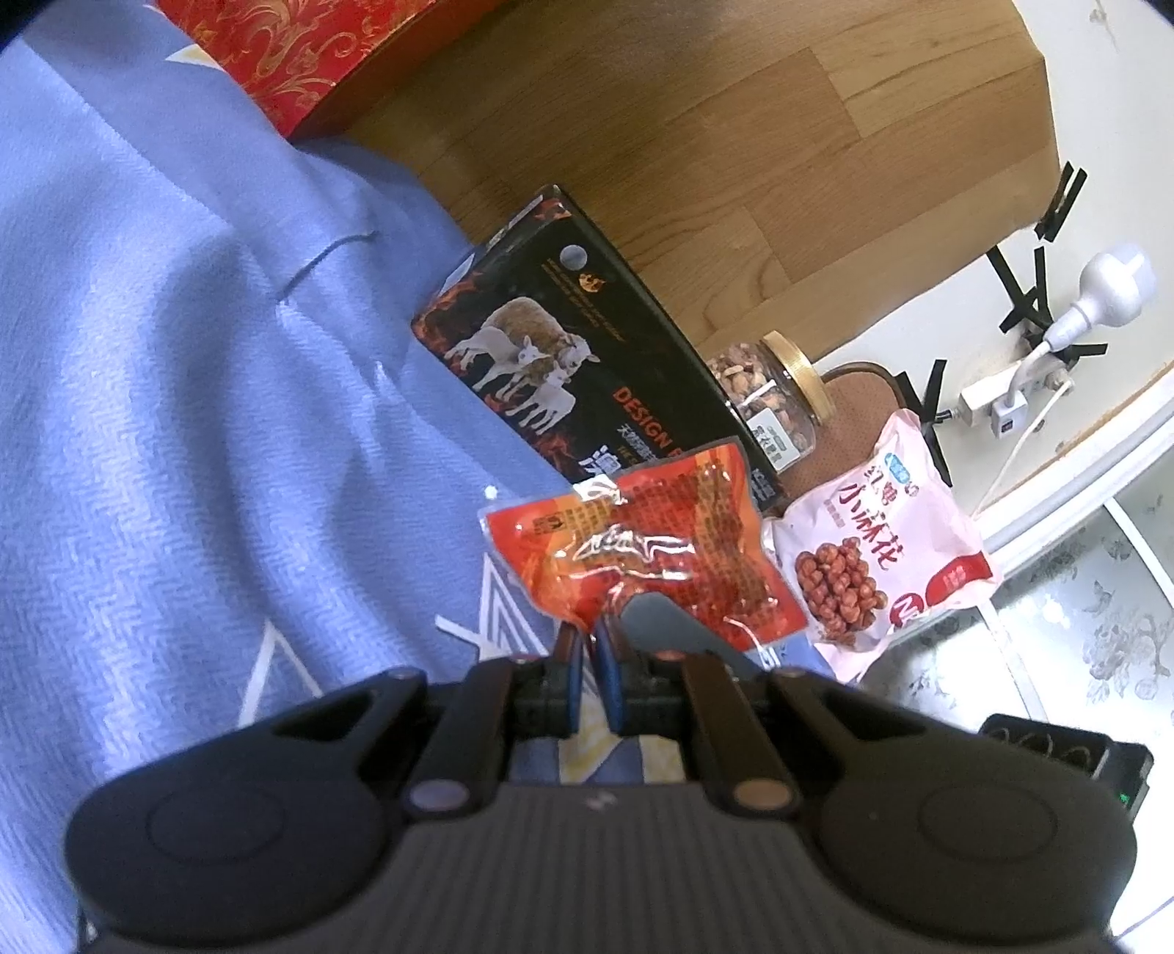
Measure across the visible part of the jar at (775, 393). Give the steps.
Physical size ≈ 10.7 cm
Opposite edges: (740, 343), (814, 448)
Apparent size = √((814 − 740)² + (448 − 343)²) = 128 px
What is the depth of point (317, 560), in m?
0.11
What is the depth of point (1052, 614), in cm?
57.8
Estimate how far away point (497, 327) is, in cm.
21.8
